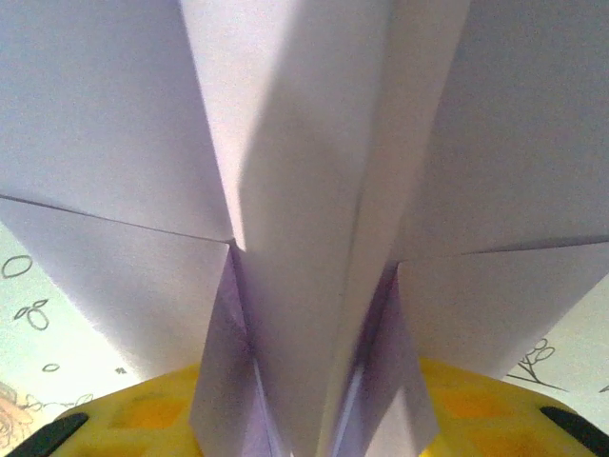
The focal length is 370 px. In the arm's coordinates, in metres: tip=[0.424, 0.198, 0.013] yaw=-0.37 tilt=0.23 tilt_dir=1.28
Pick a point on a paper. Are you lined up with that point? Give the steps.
Paper: pixel (481, 308)
Spot straight below the gripper: (312, 369)
Offset right in the picture ≈ 0.041 m
Offset up in the picture ≈ 0.017 m
Picture right, in the arm's axes = (cos(yaw), sin(yaw)) = (cos(-0.37), sin(-0.37)) = (0.932, -0.362)
Picture up, in the arm's axes = (-sin(yaw), cos(yaw)) = (0.362, 0.932)
Move = offset right × picture right + offset up × picture up = 0.041 × (0.932, -0.362) + 0.017 × (0.362, 0.932) = (0.044, 0.001) m
Goal = tip + move = (0.424, 0.198) + (0.044, 0.001) = (0.468, 0.199) m
Distance to move = √(0.044² + 0.001²) = 0.044 m
Lined up (within 0.02 m)? 0.044 ≥ 0.02, so no
